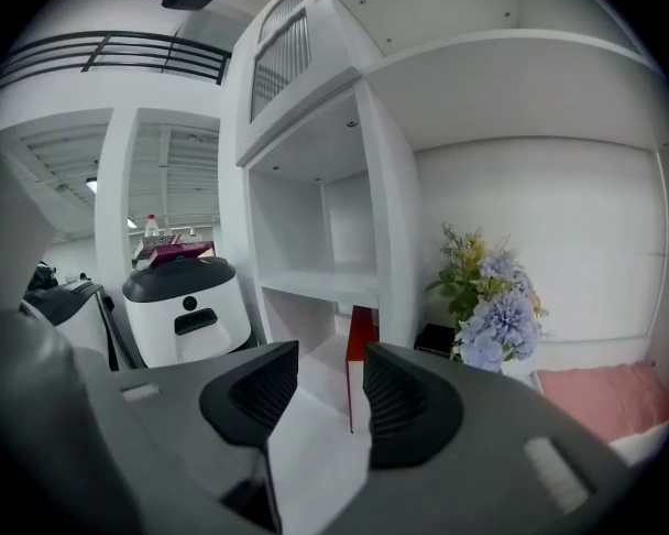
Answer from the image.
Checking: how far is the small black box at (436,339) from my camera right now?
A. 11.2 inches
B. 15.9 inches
A.
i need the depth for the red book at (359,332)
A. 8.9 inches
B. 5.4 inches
A.
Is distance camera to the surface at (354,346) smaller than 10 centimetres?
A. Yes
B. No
B.
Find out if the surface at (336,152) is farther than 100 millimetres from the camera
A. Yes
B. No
A.
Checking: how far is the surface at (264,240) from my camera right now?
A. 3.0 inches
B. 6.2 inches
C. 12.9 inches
C.
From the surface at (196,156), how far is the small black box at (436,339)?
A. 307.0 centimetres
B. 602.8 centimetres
A.
